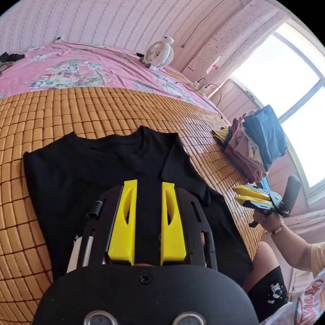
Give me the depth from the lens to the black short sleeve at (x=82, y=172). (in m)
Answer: 0.190
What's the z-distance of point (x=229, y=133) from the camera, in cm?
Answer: 62.8
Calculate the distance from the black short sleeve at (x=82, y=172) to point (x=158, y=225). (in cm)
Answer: 16.9
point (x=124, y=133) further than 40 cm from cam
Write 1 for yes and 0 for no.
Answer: 0
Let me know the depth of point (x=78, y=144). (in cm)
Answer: 21.1
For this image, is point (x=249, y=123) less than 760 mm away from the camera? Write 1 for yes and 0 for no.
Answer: 1
